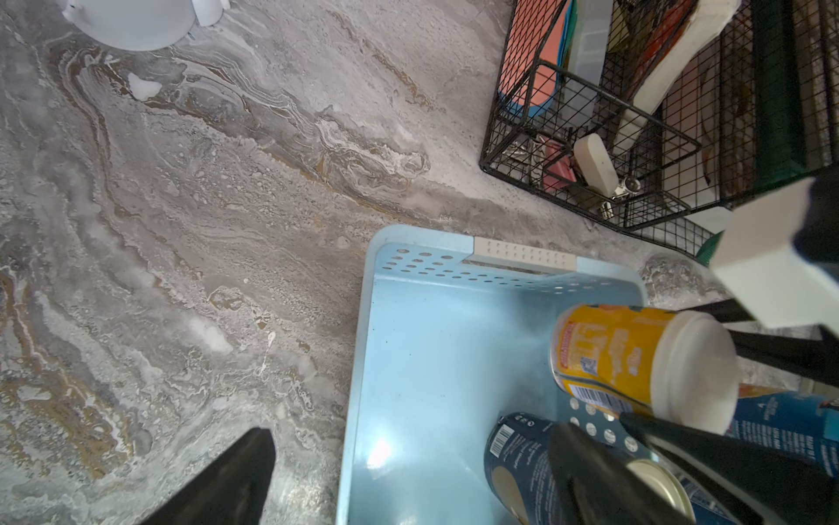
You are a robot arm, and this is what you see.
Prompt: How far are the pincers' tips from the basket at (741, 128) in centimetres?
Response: 38.5 cm

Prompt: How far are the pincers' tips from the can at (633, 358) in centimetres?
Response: 12.9 cm

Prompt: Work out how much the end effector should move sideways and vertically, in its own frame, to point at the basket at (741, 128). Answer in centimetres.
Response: right 30.0 cm; up 7.4 cm

